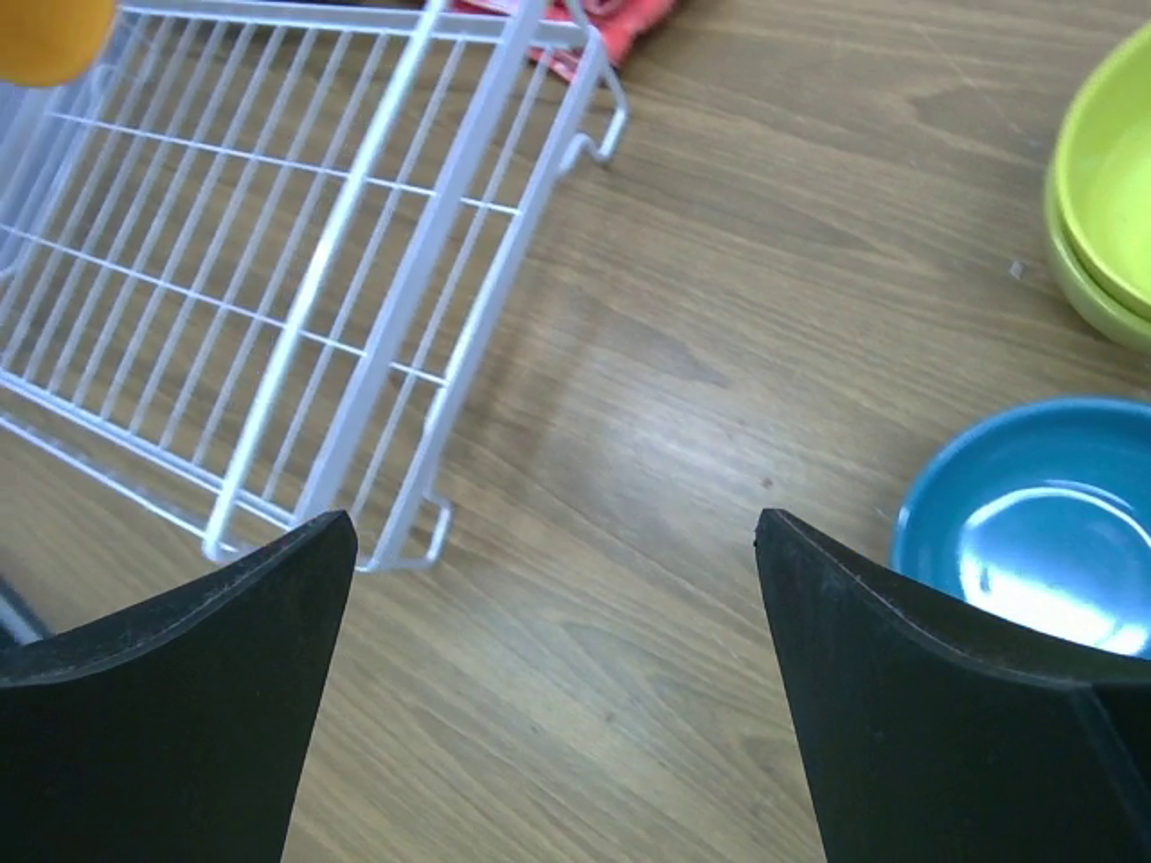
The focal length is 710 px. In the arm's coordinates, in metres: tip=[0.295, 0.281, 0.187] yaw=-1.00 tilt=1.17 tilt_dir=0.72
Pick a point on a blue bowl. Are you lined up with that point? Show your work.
Blue bowl: at (1026, 522)
Where the gripper would land if it went straight down: (706, 580)
Offset right in the picture ≈ 0.120 m
Offset up in the picture ≈ 0.015 m
Picture right, in the arm's axes = (cos(yaw), sin(yaw)) = (cos(-1.00), sin(-1.00)) = (0.540, -0.841)
Picture up, in the arm's axes = (-sin(yaw), cos(yaw)) = (0.841, 0.540)
Move = offset right × picture right + offset up × picture up = 0.120 × (0.540, -0.841) + 0.015 × (0.841, 0.540) = (0.077, -0.093) m
New position = tip + move = (0.295, 0.281) + (0.077, -0.093) = (0.372, 0.188) m
Distance to move = √(0.077² + (-0.093)²) = 0.121 m
Lined up (within 0.02 m)? 0.121 ≥ 0.02, so no
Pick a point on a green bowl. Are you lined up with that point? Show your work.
Green bowl: at (1105, 139)
Where the gripper would land if it went straight down: (706, 580)
Offset right in the picture ≈ 0.152 m
Offset up in the picture ≈ 0.132 m
Picture right, in the arm's axes = (cos(yaw), sin(yaw)) = (cos(-1.00), sin(-1.00)) = (0.540, -0.841)
Picture up, in the arm's axes = (-sin(yaw), cos(yaw)) = (0.841, 0.540)
Move = offset right × picture right + offset up × picture up = 0.152 × (0.540, -0.841) + 0.132 × (0.841, 0.540) = (0.193, -0.057) m
New position = tip + move = (0.295, 0.281) + (0.193, -0.057) = (0.488, 0.224) m
Distance to move = √(0.193² + (-0.057)²) = 0.201 m
Lined up (within 0.02 m)? 0.201 ≥ 0.02, so no
